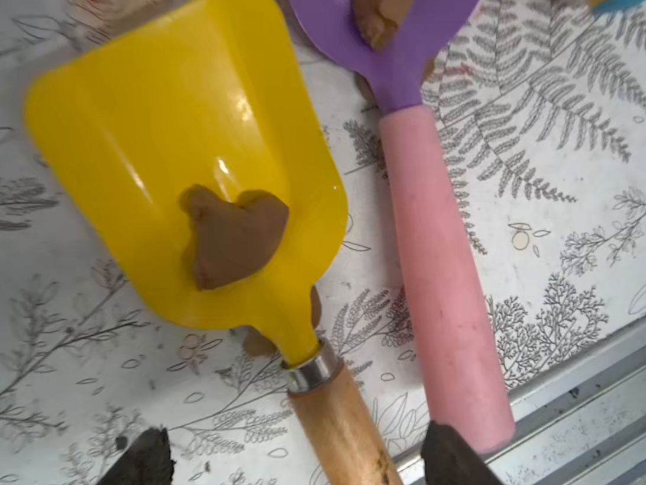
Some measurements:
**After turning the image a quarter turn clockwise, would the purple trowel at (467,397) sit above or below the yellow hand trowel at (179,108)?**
below

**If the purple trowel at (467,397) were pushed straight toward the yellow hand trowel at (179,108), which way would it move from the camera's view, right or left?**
left

